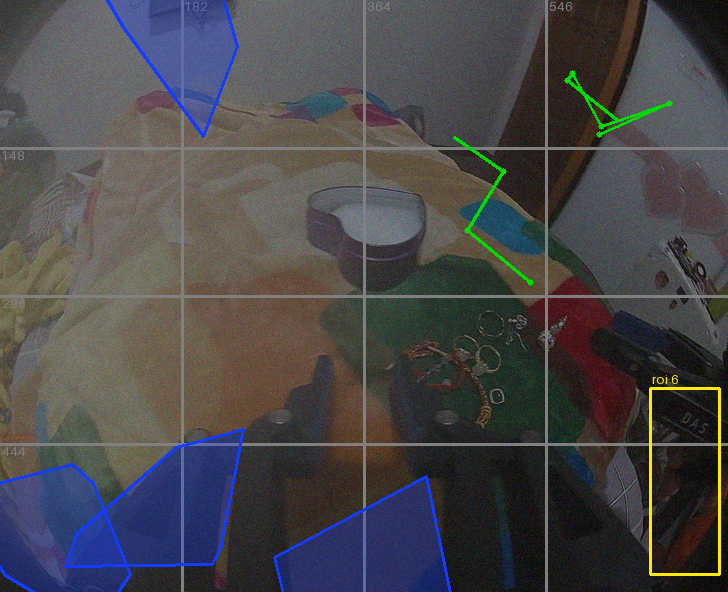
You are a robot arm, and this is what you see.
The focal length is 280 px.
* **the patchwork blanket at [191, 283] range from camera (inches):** 5.7
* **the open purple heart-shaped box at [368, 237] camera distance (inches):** 7.5
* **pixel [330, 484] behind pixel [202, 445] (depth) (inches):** 1.4
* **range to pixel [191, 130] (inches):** 15.2
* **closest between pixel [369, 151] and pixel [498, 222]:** pixel [498, 222]
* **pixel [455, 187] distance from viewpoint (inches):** 12.2
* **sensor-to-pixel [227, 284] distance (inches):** 6.4
